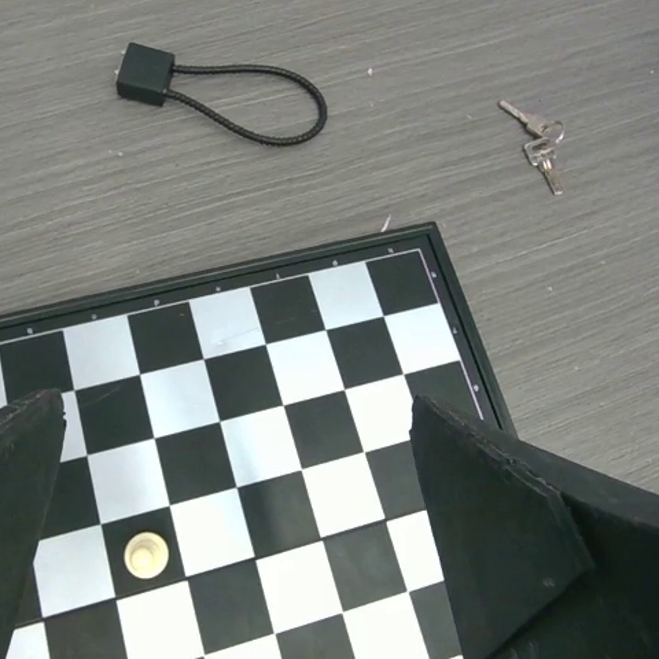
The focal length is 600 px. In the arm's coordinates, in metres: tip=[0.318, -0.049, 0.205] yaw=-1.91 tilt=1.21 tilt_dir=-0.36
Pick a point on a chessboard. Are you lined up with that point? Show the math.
Chessboard: pixel (239, 374)
Going straight down, the gripper lands at: (218, 473)
Error right in the image ≈ 0.011 m
Error up in the image ≈ 0.053 m
Image right, in the arm's axes = (cos(yaw), sin(yaw)) = (cos(-1.91), sin(-1.91)) = (-0.333, -0.943)
Image up, in the arm's axes = (-sin(yaw), cos(yaw)) = (0.943, -0.333)
Move = error right × image right + error up × image up = 0.011 × (-0.333, -0.943) + 0.053 × (0.943, -0.333) = (0.046, -0.028) m
New position = tip + move = (0.318, -0.049) + (0.046, -0.028) = (0.364, -0.077) m
Distance to move = √(0.046² + (-0.028)²) = 0.054 m
Lined up (within 0.02 m)? 0.054 ≥ 0.02, so no
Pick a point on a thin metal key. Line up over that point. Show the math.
Thin metal key: pixel (538, 150)
Going straight down, the gripper lands at: (218, 473)
Error right in the image ≈ 0.220 m
Error up in the image ≈ 0.221 m
Image right, in the arm's axes = (cos(yaw), sin(yaw)) = (cos(-1.91), sin(-1.91)) = (-0.333, -0.943)
Image up, in the arm's axes = (-sin(yaw), cos(yaw)) = (0.943, -0.333)
Move = error right × image right + error up × image up = 0.220 × (-0.333, -0.943) + 0.221 × (0.943, -0.333) = (0.135, -0.281) m
New position = tip + move = (0.318, -0.049) + (0.135, -0.281) = (0.453, -0.330) m
Distance to move = √(0.135² + (-0.281)²) = 0.312 m
Lined up before the move (within 0.02 m)? 0.312 ≥ 0.02, so no
